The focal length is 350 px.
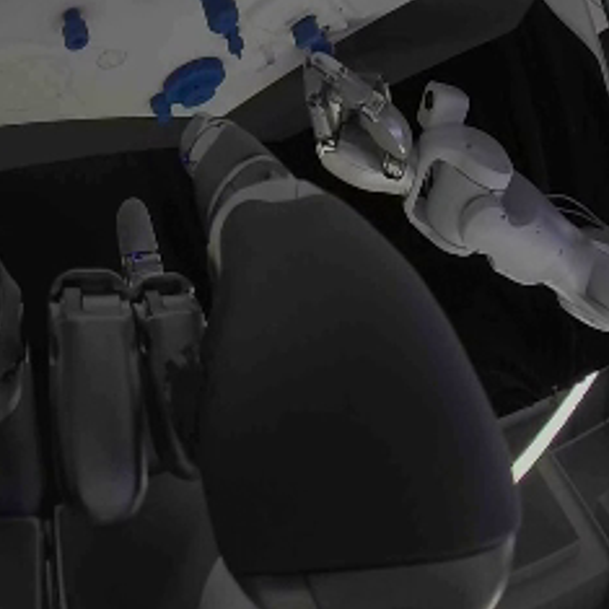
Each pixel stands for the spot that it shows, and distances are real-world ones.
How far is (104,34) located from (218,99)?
0.757 ft

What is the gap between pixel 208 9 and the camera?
5.29 inches

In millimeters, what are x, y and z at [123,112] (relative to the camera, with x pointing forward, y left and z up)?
(285, 173, 149)

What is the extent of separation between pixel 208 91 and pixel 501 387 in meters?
1.450

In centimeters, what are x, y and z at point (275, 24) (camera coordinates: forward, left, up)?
(26.0, 1.8, 19.1)

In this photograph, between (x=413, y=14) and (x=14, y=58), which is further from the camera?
(x=413, y=14)

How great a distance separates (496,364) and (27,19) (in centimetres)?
155.1

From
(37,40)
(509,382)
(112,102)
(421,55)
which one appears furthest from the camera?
(509,382)

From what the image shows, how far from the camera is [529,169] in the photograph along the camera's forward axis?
1.221 metres

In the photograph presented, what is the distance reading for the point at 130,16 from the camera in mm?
153

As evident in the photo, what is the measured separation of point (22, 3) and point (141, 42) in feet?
0.335

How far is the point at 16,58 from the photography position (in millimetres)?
135

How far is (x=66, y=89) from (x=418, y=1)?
14.57 inches

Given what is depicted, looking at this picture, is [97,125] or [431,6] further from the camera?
[431,6]

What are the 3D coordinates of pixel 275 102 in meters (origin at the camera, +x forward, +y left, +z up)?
(0.498, 0.037, 0.247)

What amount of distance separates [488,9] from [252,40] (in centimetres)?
40.8

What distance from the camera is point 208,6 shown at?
0.439 feet

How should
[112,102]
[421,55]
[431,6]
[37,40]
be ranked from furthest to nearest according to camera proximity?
[421,55], [431,6], [112,102], [37,40]

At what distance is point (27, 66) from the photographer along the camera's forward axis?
0.147 meters

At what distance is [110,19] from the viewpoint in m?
0.144

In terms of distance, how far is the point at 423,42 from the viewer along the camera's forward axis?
1.629ft

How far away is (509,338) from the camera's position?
129.4cm

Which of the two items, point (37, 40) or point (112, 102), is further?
point (112, 102)
